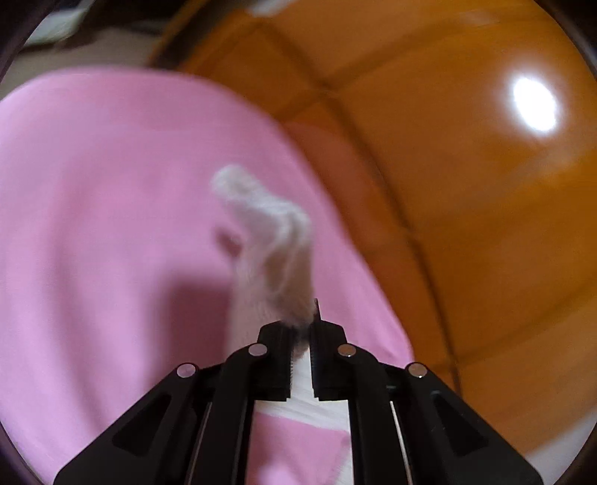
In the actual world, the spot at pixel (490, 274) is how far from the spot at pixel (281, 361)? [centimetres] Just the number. 49.2
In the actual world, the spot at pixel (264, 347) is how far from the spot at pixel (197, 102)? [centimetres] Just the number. 27.4
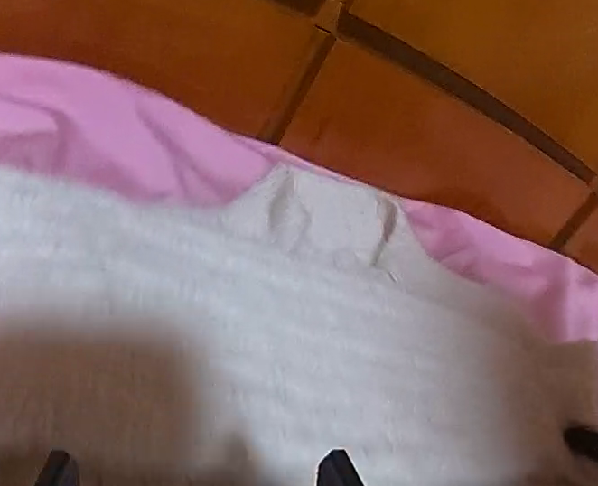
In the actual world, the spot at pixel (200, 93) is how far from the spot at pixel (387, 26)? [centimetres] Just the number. 15.1
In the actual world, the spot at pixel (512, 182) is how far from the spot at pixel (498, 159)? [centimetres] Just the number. 3.8
